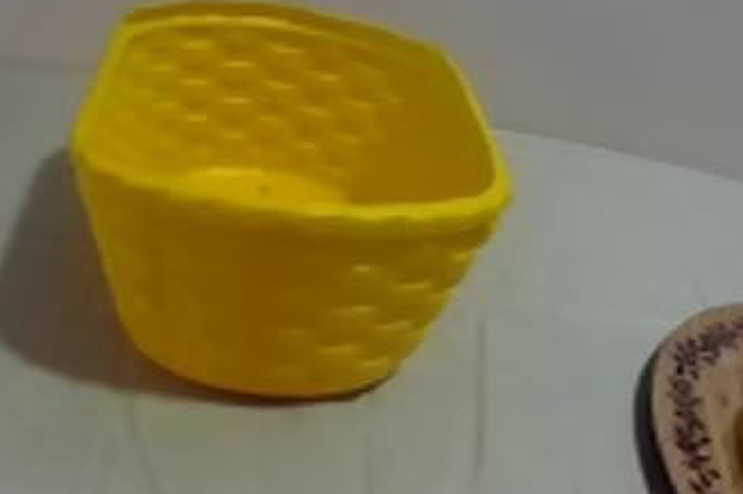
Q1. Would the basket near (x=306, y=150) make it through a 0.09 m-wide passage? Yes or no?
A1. no

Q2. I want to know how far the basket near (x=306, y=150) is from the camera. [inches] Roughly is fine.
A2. Roughly 21 in.

